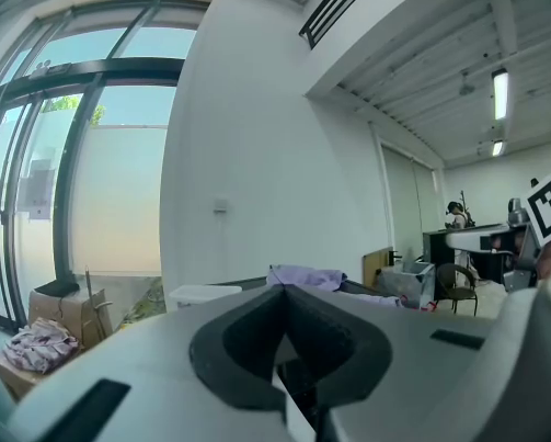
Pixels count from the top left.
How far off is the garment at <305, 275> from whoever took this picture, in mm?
about 543 millimeters

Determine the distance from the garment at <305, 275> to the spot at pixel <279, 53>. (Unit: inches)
about 85.0 inches

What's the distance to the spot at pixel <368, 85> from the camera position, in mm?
about 1415 millimeters

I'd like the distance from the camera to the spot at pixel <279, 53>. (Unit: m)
about 1.288 meters

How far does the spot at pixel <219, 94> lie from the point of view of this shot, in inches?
about 41.2 inches

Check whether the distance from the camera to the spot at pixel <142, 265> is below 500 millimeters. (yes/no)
no

